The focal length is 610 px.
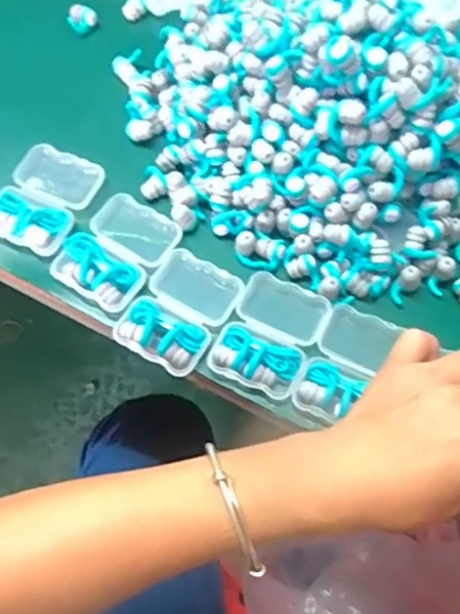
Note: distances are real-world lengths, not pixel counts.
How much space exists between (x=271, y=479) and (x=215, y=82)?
0.27 metres

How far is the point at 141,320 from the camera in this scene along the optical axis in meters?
0.38

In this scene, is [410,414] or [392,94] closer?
[410,414]

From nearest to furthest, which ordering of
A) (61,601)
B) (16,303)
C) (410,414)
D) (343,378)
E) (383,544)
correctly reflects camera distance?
(61,601) < (410,414) < (343,378) < (383,544) < (16,303)

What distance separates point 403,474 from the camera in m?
0.28

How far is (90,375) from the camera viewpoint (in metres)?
1.18

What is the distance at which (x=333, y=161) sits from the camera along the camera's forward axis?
0.40 m

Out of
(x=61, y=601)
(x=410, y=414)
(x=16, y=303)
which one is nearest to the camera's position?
(x=61, y=601)

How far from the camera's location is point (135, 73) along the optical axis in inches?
18.36

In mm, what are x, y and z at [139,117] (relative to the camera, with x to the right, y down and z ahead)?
(-64, -132, 459)

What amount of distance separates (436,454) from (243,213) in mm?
211

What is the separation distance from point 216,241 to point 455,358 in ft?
0.60

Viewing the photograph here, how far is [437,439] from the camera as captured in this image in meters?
0.28

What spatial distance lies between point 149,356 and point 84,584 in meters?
0.15

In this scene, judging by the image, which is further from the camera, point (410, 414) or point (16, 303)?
point (16, 303)

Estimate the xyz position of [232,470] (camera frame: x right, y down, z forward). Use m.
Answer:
(0.001, 0.077, 0.284)

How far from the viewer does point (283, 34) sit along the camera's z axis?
39.4cm

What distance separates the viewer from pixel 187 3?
0.50 m

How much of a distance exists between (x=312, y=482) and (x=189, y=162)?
24.9 centimetres

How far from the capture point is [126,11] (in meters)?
0.51

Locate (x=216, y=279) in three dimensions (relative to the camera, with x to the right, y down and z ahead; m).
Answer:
(-0.009, -0.017, 0.412)

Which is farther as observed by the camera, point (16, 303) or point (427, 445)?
point (16, 303)

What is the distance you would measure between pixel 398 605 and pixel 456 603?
77mm
